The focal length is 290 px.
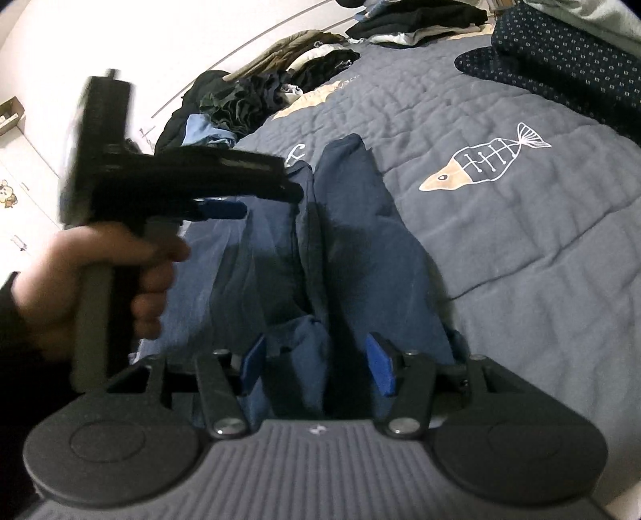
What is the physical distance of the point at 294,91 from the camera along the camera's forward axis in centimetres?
79.7

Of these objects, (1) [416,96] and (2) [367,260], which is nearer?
(2) [367,260]

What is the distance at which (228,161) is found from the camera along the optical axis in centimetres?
16.1

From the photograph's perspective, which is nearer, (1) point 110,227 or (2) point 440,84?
(1) point 110,227

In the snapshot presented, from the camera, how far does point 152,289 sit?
158 millimetres

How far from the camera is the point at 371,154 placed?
1.110 ft

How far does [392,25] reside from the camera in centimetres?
66.0

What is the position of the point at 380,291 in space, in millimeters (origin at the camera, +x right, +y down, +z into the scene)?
(37, 13, 171)

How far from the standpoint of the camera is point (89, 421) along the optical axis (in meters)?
0.04

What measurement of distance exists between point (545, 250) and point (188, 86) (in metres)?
1.95

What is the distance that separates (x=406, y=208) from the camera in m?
0.24

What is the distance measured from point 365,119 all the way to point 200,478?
0.48 m

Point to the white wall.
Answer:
[119,36]

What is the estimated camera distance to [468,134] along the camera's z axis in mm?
261

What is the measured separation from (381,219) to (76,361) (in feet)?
0.70

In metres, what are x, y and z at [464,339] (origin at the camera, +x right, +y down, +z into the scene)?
(0.083, 0.040, 0.151)

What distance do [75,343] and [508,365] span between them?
23.6 cm
